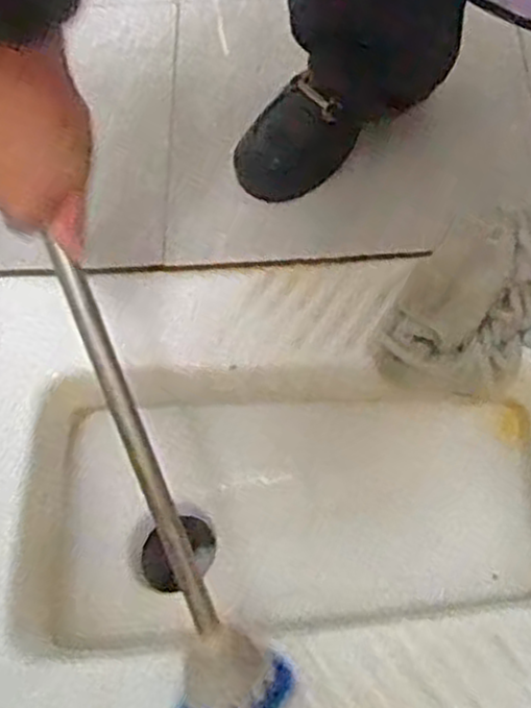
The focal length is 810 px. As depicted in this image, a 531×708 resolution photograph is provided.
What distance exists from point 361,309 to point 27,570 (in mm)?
354

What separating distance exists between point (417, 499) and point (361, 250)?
24.3 cm

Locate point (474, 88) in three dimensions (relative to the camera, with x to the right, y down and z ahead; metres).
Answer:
(0.208, -0.265, 0.780)

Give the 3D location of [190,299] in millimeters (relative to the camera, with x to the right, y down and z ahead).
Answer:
(-66, -51, 755)

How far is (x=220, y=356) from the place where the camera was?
2.397 feet

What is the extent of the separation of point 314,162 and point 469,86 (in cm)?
17.3

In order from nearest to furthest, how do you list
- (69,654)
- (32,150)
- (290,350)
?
1. (32,150)
2. (69,654)
3. (290,350)

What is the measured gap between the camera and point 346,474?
0.781 m

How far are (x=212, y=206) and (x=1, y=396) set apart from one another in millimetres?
257

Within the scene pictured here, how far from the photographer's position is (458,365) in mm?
688

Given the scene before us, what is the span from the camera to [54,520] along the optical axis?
739 mm

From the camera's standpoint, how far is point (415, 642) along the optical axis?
0.613 m

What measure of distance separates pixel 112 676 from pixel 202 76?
1.918 feet

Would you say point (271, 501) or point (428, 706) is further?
point (271, 501)

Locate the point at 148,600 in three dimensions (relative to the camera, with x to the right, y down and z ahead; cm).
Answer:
(-10.8, 23.4, 79.7)

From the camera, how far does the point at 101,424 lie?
2.720 feet

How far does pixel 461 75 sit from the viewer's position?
778mm

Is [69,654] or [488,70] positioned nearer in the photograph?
[69,654]

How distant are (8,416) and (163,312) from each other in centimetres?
15.8

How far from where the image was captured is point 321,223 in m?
0.775

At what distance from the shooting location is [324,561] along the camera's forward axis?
74.4 centimetres

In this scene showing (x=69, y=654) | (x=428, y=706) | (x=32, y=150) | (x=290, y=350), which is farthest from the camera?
(x=290, y=350)
